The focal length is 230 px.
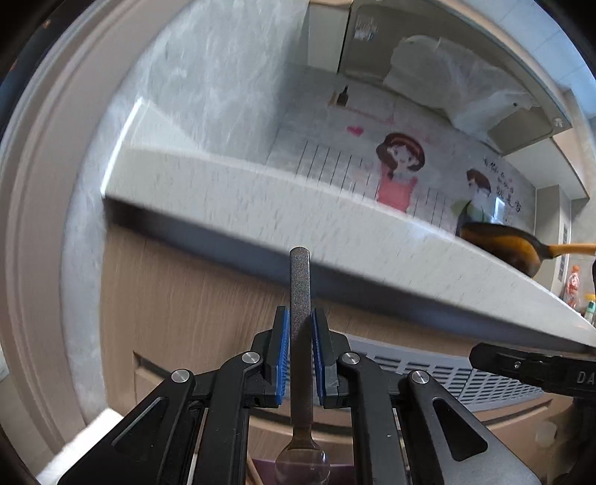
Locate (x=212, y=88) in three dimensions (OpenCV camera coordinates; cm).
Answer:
(-13.0, -24.6, 26.3)

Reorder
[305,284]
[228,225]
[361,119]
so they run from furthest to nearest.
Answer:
[361,119] → [228,225] → [305,284]

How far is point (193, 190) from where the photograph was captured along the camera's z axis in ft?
0.507

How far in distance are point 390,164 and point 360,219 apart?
27.87 inches

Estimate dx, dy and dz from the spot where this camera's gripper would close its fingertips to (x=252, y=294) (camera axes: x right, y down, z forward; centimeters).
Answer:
(-3.7, 0.0, 5.1)

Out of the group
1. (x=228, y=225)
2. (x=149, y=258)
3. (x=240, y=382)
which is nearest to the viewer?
(x=240, y=382)

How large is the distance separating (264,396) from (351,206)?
129 millimetres

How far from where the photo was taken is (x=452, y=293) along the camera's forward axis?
0.155 meters

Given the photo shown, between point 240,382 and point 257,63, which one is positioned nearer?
point 240,382

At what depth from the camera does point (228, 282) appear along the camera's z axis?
0.594ft

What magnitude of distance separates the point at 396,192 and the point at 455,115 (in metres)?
0.440

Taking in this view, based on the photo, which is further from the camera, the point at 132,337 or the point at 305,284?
the point at 132,337

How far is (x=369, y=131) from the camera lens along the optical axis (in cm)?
72.8

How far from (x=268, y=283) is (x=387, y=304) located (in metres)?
0.102

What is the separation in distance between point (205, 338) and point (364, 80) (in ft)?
3.267

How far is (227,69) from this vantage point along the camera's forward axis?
26.8 centimetres

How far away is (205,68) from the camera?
21.9 cm

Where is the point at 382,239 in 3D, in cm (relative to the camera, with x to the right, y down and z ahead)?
(5.9, -0.9, 15.5)

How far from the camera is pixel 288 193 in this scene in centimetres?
15.4

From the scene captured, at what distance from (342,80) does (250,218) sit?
899 mm

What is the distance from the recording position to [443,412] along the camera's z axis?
0.157 ft

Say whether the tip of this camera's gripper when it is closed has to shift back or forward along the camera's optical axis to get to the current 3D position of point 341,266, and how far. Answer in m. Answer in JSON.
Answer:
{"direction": "forward", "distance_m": 0.025}

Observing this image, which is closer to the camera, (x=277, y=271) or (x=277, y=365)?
(x=277, y=365)

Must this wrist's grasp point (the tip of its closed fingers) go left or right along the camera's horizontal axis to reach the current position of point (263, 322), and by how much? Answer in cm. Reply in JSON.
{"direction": "left", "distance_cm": 2.9}

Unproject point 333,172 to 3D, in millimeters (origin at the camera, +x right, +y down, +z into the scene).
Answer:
(118, -270, 736)

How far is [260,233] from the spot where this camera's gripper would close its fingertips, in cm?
6.0

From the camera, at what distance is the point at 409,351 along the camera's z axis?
0.181m
